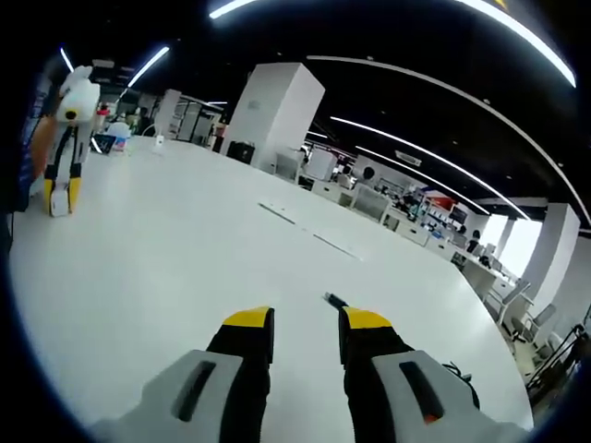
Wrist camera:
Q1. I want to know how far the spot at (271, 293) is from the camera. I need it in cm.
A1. 20.5 cm.

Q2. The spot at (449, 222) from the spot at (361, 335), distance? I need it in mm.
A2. 5545 mm.

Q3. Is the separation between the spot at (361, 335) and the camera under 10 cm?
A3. Yep.

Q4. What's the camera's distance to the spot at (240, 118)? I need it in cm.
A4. 304.6 cm.

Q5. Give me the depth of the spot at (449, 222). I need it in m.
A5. 4.161 m.

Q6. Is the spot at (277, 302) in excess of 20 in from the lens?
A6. Nope.

